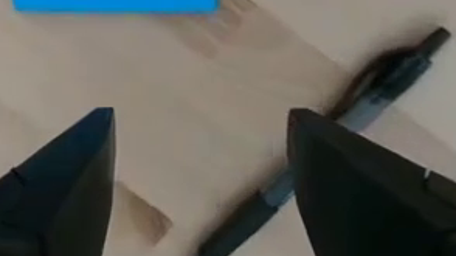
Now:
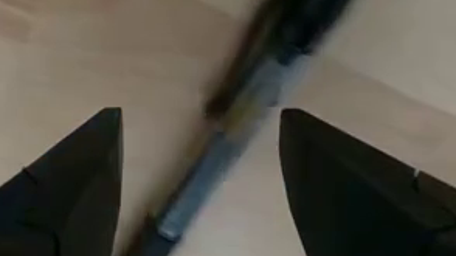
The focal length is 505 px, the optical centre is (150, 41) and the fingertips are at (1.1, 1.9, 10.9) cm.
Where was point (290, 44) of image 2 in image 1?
[377, 94]
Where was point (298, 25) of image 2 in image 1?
[383, 84]
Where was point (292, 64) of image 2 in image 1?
[376, 106]
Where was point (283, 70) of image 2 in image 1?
[370, 110]
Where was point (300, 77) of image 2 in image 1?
[378, 117]
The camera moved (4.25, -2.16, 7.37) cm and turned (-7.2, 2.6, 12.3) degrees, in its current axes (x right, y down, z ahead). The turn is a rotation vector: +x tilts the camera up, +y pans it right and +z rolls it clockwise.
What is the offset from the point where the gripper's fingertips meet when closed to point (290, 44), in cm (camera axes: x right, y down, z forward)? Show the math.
In image 1: (377, 94)
Lens distortion: small
Corrected for the turn = (377, 94) rotated by (7.2, -2.6, -12.3) degrees = (349, -16)
Disparity in y = -16 − 44 = -60 px
Pixels from centre = -16 − 41 = -57 px
Depth = (focal length × move down − pixels from centre × move ahead) ÷ disparity = (505 × (-2.16) − (-57) × 7.37) ÷ (-60) = (-1090.8 − (-420.09)) ÷ (-60) = -670.71 ÷ (-60) = 11.2 cm
Right of the camera = (x − centre x) × depth ÷ focal length = (290 − 150) × 11.2 ÷ 505 = 3.1 cm
Down from the camera = (y − centre y) × depth ÷ focal length = (44 − 41) × 11.2 ÷ 505 = 0.1 cm
From the fingertips = (right, down, depth) − fingertips = (3.1, 0.1, 11.2) − (1.1, 1.9, 10.9) = (2.0, -1.8, 0.3) cm
If I closed now, would that point be between the fingertips? maybe
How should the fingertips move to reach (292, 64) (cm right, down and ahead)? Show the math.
In image 1: (376, 106)
Lens distortion: small
Corrected for the turn = (376, 106) rotated by (7.2, -2.6, -12.3) degrees = (350, -4)
Disparity in y = -4 − 64 = -68 px
Pixels from centre = -4 − 41 = -45 px
Depth = (focal length × move down − pixels from centre × move ahead) ÷ disparity = (505 × (-2.16) − (-45) × 7.37) ÷ (-68) = (-1090.8 − (-331.65)) ÷ (-68) = -759.15 ÷ (-68) = 11.2 cm
Right of the camera = (x − centre x) × depth ÷ focal length = (292 − 150) × 11.2 ÷ 505 = 3.1 cm
Down from the camera = (y − centre y) × depth ÷ focal length = (64 − 41) × 11.2 ÷ 505 = 0.5 cm
From the fingertips = (right, down, depth) − fingertips = (3.1, 0.5, 11.2) − (1.1, 1.9, 10.9) = (2.0, -1.4, 0.3) cm
If I closed now, would that point be between the fingertips? maybe
